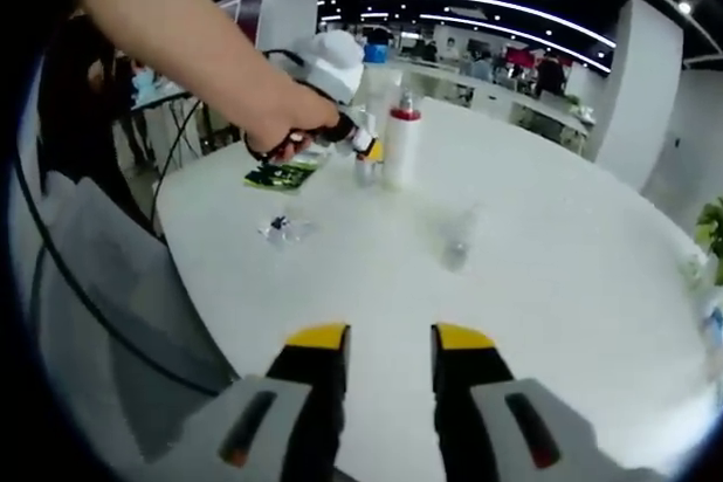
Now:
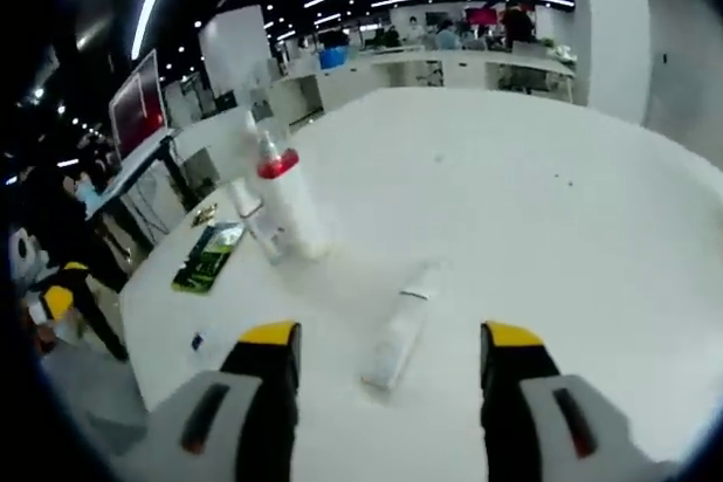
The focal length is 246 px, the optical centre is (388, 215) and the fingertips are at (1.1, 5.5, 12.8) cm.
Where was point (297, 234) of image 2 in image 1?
[400, 167]
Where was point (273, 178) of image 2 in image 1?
[407, 120]
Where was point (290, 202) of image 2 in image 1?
[407, 143]
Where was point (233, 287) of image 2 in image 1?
[316, 194]
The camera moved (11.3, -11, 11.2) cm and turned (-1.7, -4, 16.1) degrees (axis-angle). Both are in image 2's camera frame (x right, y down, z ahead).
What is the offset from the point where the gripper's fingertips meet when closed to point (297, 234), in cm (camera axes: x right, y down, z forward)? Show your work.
In image 1: (400, 167)
Lens distortion: small
Corrected for the turn = (400, 167) rotated by (1.7, 4, -16.1) degrees = (402, 155)
Parallax in x = 402 - 297 = 105 px
Pixels from centre = 402 - 388 = 14 px
Depth = (focal length · move right - pixels from centre · move ahead) / parallax = (246 · 11.3 - 14 · 11.2) / 105 = (2779.8 - 156.8) / 105 = 2623 / 105 = 25.0 cm
Right of the camera ≈ -9.7 cm
Down from the camera ≈ 2.1 cm
From the fingertips = (right, down, depth) - fingertips = (-9.7, 2.1, 25.0) - (1.1, 5.5, 12.8) = (-10.8, -3.4, 12.2) cm
Between the fingers? no
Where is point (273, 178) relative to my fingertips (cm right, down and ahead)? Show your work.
In image 1: (407, 120)
Lens distortion: too large to triangulate
Estimated depth ≈ 20.3 cm
Right of the camera ≈ -10.4 cm
Down from the camera ≈ -3.4 cm
From the fingertips = (right, down, depth) - fingertips = (-10.4, -3.4, 20.3) - (1.1, 5.5, 12.8) = (-11.5, -8.9, 7.5) cm
Between the fingers? no
